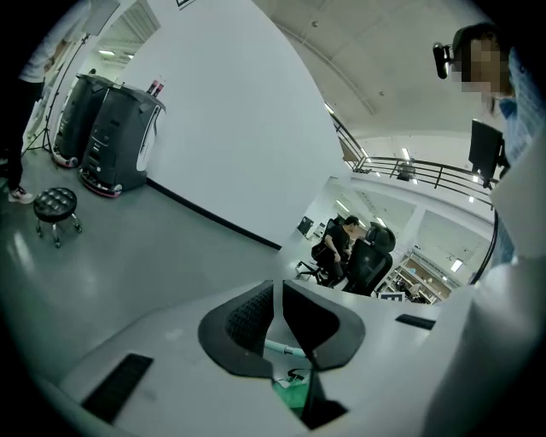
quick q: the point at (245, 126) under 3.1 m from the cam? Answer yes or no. yes
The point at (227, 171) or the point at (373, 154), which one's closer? the point at (227, 171)
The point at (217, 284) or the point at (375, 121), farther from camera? the point at (375, 121)
